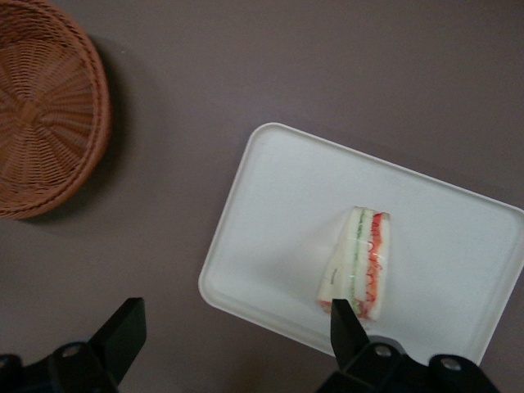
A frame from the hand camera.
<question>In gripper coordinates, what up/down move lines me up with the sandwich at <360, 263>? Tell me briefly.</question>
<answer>You'd move 7.0 centimeters down.</answer>
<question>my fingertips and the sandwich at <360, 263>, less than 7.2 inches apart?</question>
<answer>nope</answer>
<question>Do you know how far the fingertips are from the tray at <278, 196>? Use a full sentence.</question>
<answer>Right now, the tray at <278, 196> is 27.6 centimeters from the gripper tips.</answer>
